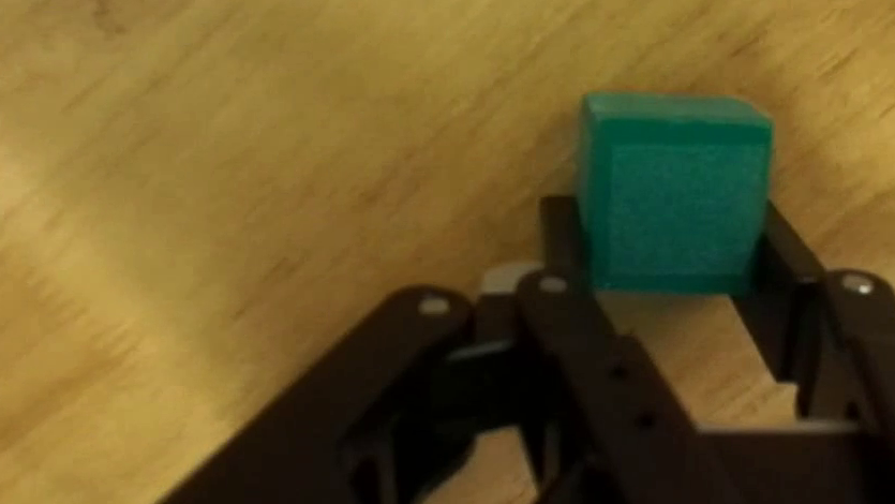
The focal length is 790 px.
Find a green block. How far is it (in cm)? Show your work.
Location: (680, 204)
Edge pixels: (578, 189), (767, 199)
Apparent size = √((767 - 578)² + (199 - 189)²) = 189 px
True size ≈ 3.5 cm
Distance from the camera = focal length · true size / apparent size = 790 · 3.5 / 189 = 14.6 cm
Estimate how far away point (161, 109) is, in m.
0.158
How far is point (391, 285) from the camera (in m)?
0.174
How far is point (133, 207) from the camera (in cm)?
16.3
